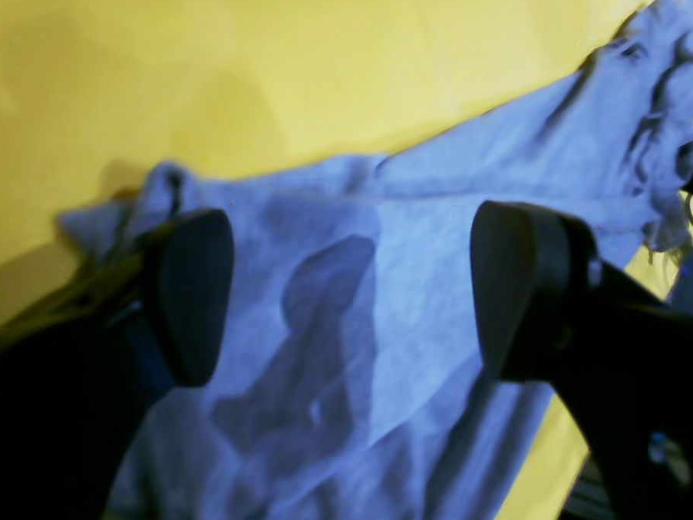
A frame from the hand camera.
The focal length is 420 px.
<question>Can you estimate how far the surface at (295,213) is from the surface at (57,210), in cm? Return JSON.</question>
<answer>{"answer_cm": 7.0}</answer>
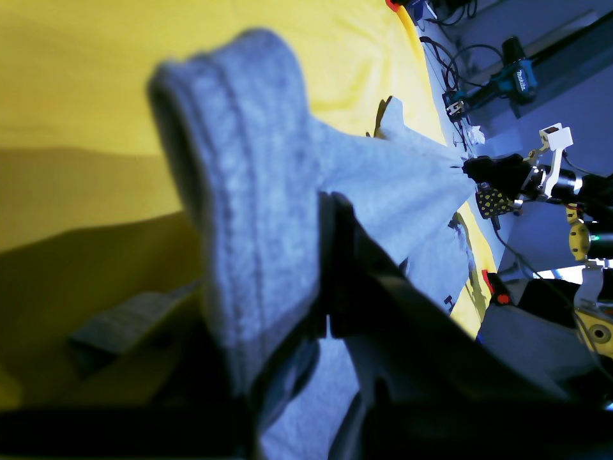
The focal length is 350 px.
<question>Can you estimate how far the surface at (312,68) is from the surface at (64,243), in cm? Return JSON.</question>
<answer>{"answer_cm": 31.0}</answer>
